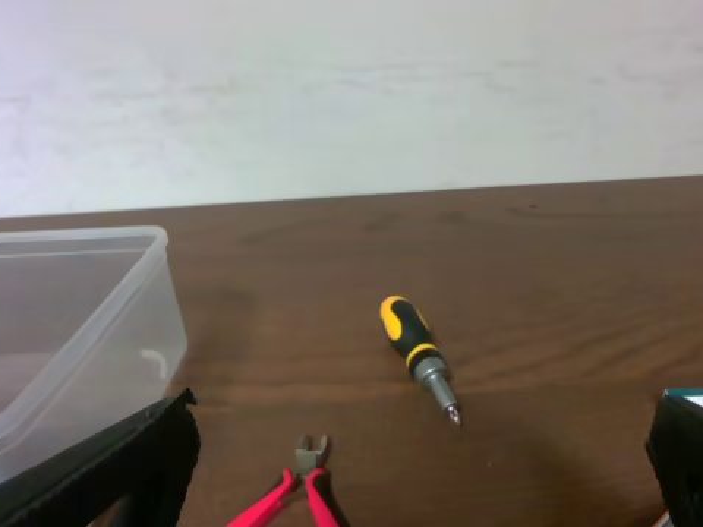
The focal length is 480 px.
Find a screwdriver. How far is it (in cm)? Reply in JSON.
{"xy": [404, 324], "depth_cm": 35.1}
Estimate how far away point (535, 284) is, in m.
0.428
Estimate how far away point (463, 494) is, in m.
0.258
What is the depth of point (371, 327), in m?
0.385
